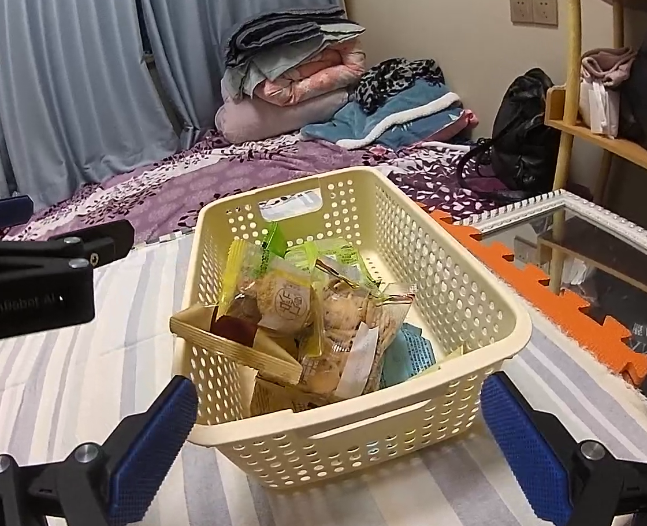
> Please report the distance between the lens and point (441, 69).
1) 660mm
2) 1154mm
3) 377mm
2
> what depth is point (490, 218) at
1) 496mm
2) 271mm
1
> Is it point (504, 114) or point (140, 484) that's closer to the camera?
1) point (140, 484)
2) point (504, 114)
1
> How far into the scene is point (76, 241), counting from the camera?
1) 111mm
2) 179mm
1
> how about point (339, 65), is it farther than 2700mm from the camera
1) No
2) Yes
1
